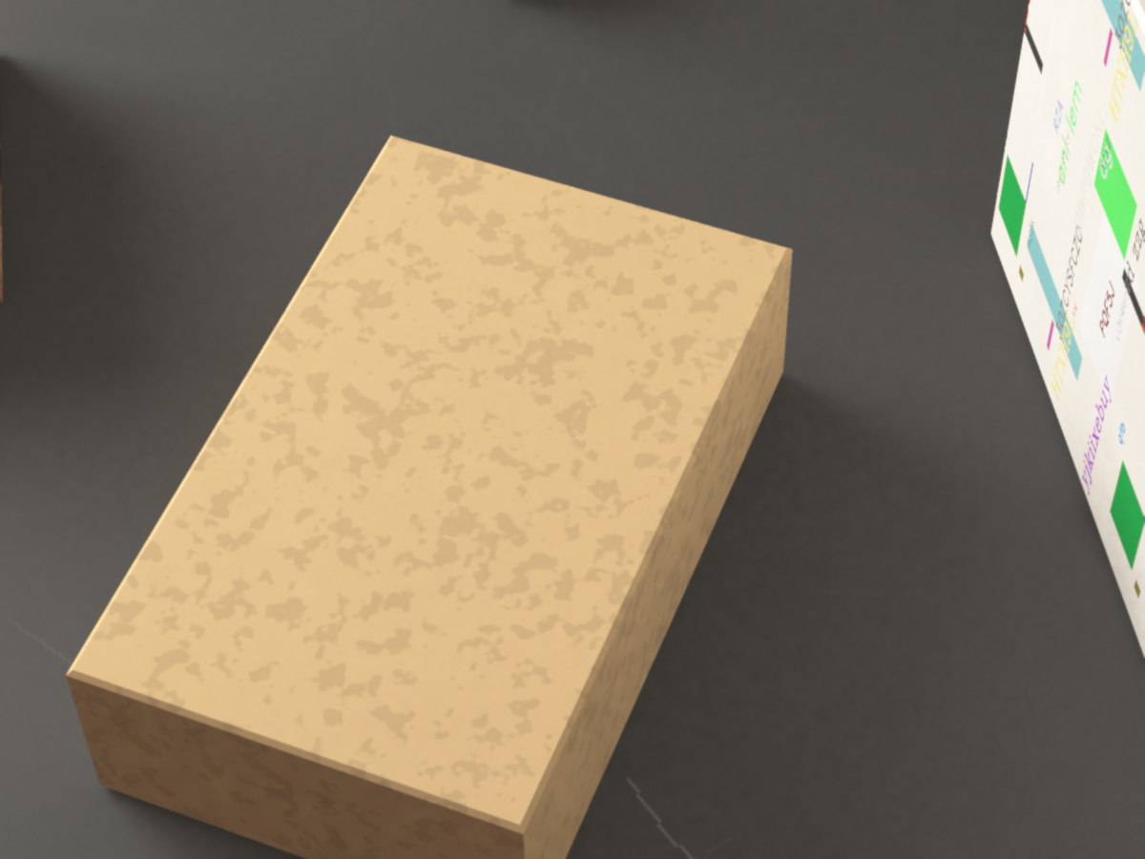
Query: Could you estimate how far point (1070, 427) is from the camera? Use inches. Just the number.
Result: 17.3
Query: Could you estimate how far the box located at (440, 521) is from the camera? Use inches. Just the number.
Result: 15.6
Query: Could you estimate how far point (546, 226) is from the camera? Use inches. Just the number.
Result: 17.0
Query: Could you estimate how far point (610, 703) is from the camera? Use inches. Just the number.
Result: 15.6
